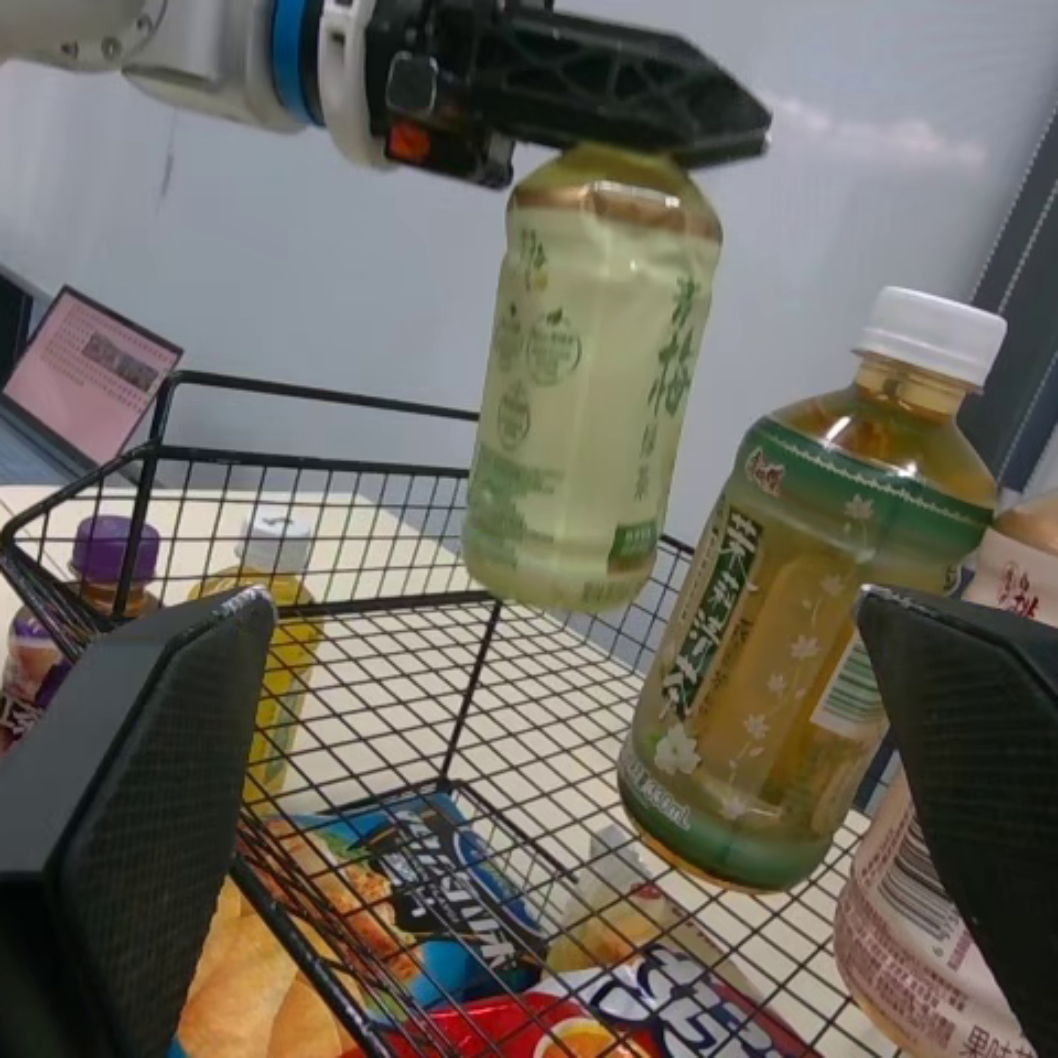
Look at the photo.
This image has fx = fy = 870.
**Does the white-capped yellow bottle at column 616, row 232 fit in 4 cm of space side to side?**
No.

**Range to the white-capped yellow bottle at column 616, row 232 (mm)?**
218 mm.

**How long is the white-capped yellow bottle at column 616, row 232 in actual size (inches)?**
5.0 in.

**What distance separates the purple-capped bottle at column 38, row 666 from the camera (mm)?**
321 mm.

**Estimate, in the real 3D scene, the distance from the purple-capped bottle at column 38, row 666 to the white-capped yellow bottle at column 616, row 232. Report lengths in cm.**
26.0 cm.

